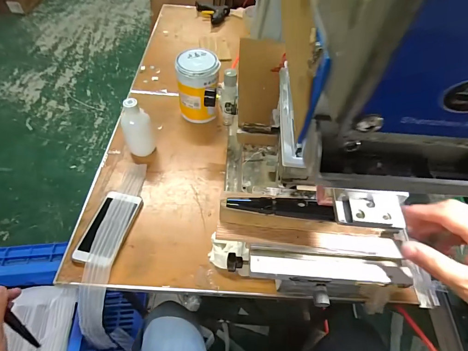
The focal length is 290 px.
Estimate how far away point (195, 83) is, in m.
0.698
